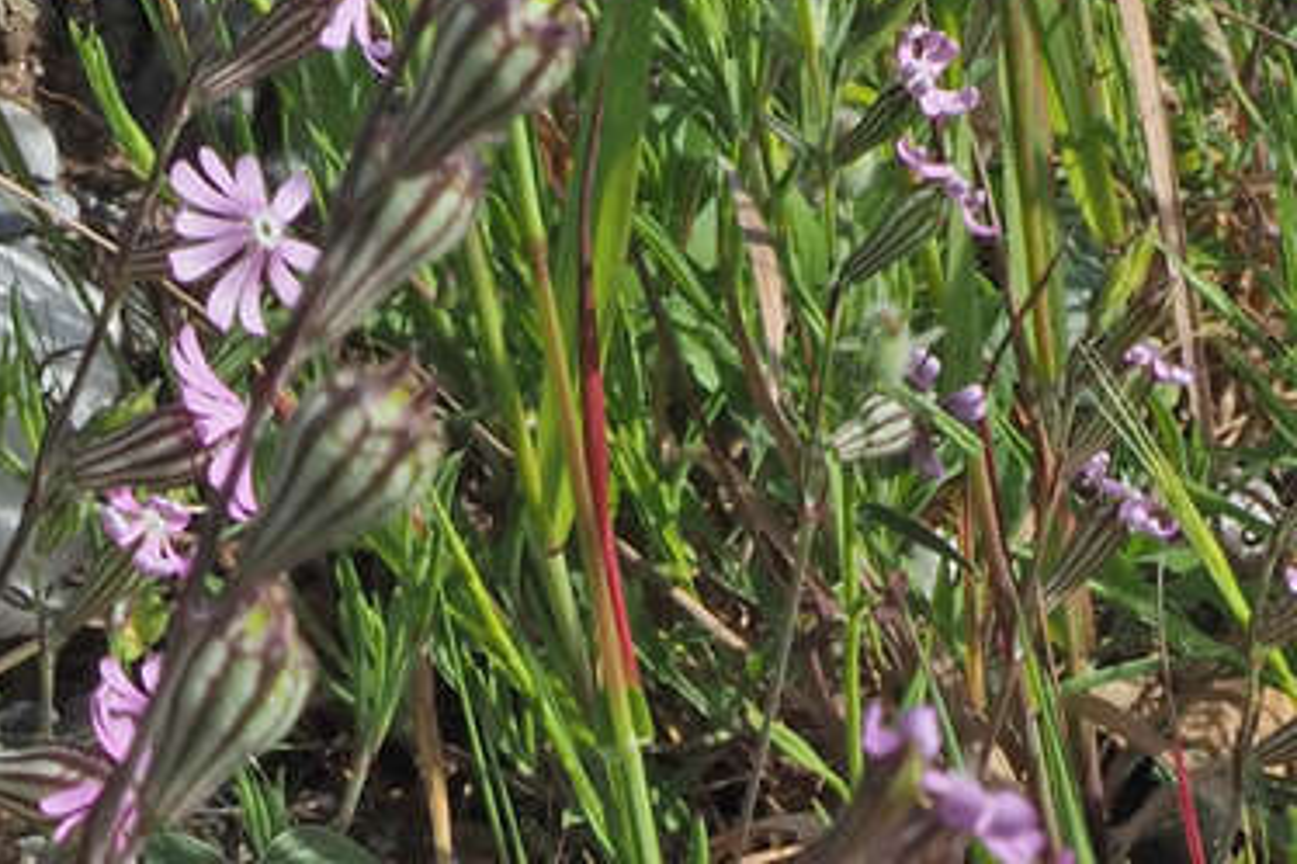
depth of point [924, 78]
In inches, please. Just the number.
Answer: 14.8
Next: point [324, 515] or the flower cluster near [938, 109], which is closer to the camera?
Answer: point [324, 515]
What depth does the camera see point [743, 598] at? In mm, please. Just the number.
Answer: 404
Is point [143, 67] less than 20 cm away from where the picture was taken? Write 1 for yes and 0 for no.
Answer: 0
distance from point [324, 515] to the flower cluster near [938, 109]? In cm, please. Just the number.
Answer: 14.3
